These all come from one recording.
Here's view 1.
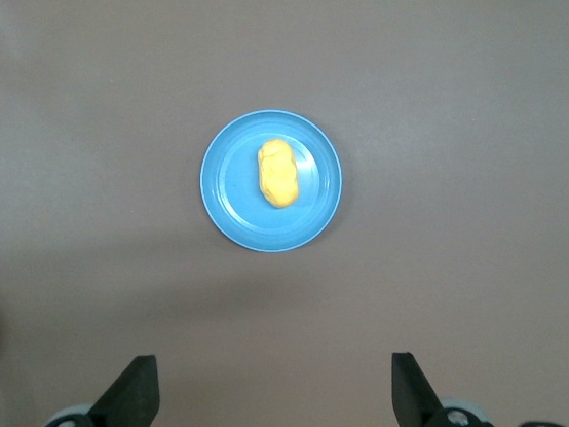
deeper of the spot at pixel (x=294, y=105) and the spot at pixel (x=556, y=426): the spot at pixel (x=294, y=105)
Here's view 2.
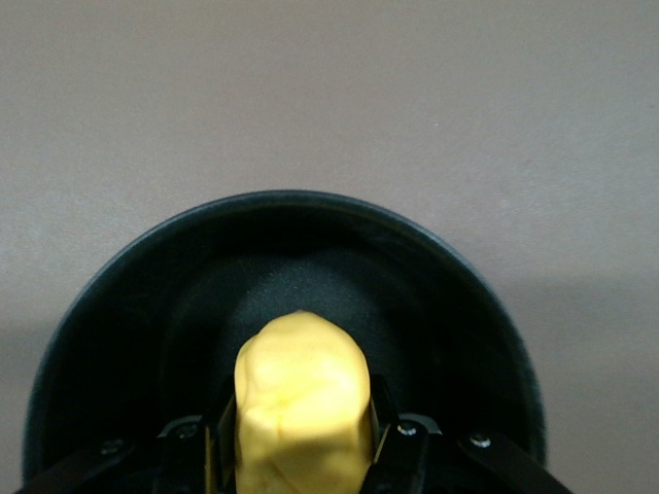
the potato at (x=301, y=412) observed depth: 12.6 cm
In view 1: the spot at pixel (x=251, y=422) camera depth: 60.6 cm
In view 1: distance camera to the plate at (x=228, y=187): 57.2 cm
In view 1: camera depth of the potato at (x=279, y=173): 51.8 cm
